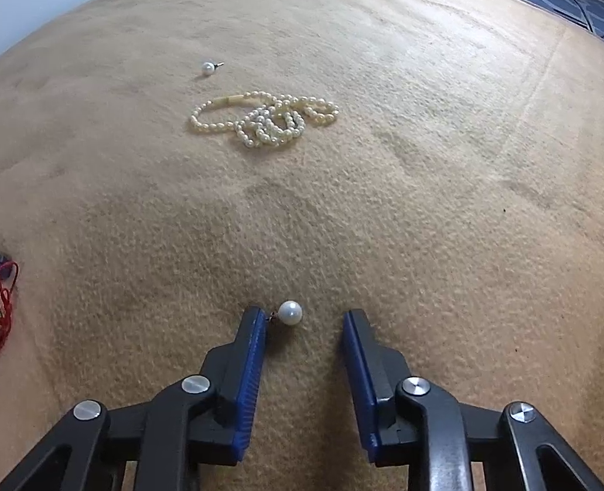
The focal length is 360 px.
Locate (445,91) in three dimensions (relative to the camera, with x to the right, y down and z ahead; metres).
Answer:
(0.092, -0.096, 0.202)

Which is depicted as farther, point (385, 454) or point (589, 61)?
point (589, 61)

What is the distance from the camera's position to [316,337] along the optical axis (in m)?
0.12

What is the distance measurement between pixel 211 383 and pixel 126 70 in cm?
25.0

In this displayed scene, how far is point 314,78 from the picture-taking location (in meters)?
0.21

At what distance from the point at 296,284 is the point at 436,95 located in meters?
0.15

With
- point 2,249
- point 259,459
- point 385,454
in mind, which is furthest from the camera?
point 2,249

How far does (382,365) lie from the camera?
90mm

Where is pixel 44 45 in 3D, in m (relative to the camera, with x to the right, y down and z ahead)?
(-0.297, -0.224, 0.289)

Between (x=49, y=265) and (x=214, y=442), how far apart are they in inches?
5.07

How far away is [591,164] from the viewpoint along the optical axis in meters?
0.17

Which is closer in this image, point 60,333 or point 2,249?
point 60,333

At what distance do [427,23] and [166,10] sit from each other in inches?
10.28

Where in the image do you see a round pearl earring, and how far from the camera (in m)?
(289, 312), 0.122 m

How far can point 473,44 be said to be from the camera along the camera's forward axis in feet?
0.80

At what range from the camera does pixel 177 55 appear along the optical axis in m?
0.24

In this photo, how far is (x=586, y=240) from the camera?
0.454 ft

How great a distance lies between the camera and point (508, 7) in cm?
31.1
